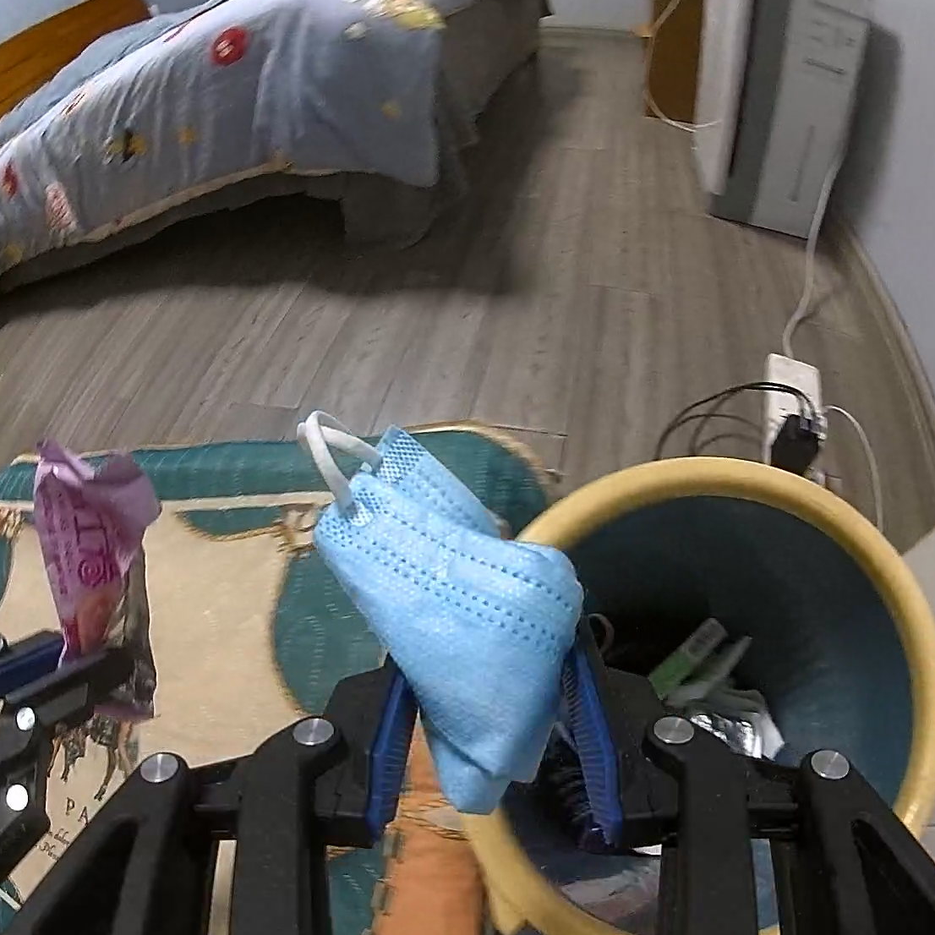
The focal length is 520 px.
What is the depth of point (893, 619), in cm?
21.9
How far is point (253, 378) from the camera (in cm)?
69.7
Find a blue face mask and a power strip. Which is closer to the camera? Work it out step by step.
Blue face mask: at (474, 614), depth ≈ 9.5 cm
Power strip: at (779, 369), depth ≈ 60.2 cm
Comparison: 9.5 < 60.2
Closer: blue face mask
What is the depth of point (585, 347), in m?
0.673
